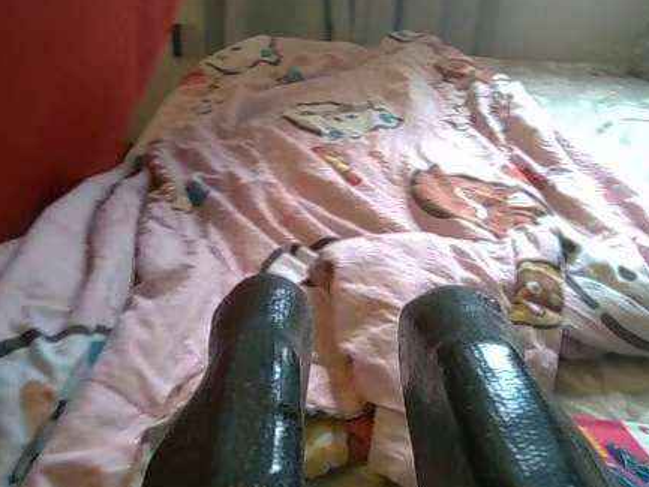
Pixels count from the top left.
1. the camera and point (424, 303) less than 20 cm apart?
Yes.
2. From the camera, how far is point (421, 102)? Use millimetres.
It's roughly 1096 mm from the lens.
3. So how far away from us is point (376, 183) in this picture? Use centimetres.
Its depth is about 82.0 cm.
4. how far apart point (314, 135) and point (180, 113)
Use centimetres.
About 23.0 cm.
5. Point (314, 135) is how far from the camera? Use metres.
Maybe 0.941 m.
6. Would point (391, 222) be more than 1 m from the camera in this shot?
No.
